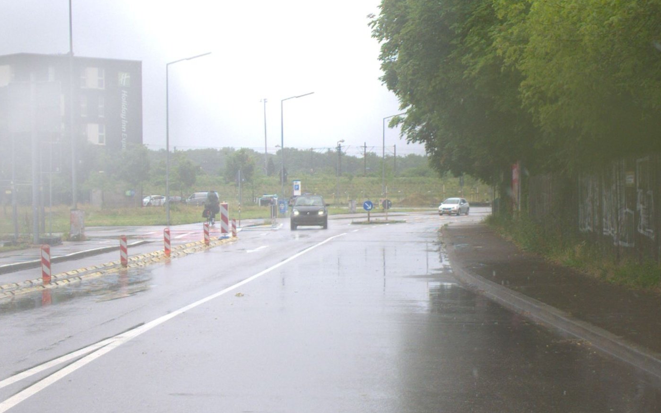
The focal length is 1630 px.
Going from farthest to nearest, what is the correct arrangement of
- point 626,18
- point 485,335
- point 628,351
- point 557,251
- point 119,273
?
point 485,335 > point 557,251 > point 119,273 > point 628,351 > point 626,18

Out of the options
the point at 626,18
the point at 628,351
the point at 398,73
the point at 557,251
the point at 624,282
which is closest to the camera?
the point at 626,18

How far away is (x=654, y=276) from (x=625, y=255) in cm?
359

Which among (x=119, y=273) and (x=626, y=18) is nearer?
(x=626, y=18)

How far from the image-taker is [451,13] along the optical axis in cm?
2557

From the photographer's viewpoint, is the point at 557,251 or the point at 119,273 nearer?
the point at 119,273

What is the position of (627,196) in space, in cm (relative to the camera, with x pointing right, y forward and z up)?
(530, 2912, 17)

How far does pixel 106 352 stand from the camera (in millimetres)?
15511

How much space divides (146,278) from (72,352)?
67.1 feet

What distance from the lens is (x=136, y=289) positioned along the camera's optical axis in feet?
117

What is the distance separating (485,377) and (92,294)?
4171 cm

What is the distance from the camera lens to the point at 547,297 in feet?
73.5

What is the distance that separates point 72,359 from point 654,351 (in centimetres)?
537

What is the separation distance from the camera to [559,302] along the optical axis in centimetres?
2151

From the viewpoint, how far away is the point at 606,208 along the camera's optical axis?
109 feet

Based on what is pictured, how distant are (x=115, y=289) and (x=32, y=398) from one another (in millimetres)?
21539

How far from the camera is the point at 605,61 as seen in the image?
16075 mm

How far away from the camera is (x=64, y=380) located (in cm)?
1308

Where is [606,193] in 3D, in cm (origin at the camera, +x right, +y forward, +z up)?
(554, 3274, 27)

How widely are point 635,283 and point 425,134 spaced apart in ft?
149

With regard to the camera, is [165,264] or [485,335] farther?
[485,335]

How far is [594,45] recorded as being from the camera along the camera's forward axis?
16178 mm

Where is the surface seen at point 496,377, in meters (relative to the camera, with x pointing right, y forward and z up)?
(6.96, 68.50, -7.14)
